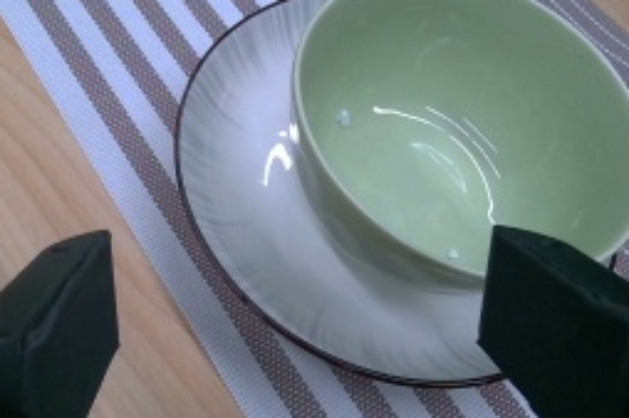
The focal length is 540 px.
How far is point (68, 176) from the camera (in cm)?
22.7
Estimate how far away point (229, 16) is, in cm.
27.6
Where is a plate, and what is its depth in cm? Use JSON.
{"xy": [390, 327], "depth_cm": 20.8}
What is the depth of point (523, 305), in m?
0.086
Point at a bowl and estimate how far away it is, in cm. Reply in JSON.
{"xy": [466, 117], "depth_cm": 23.9}
